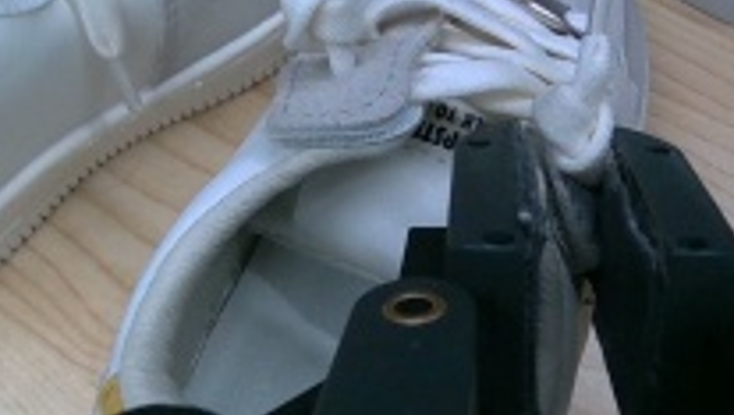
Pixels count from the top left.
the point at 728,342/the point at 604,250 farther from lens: The point at 604,250.
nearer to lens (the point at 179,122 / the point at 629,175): The point at 629,175.
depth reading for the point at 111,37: 144 mm.
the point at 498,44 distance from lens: 106 mm.
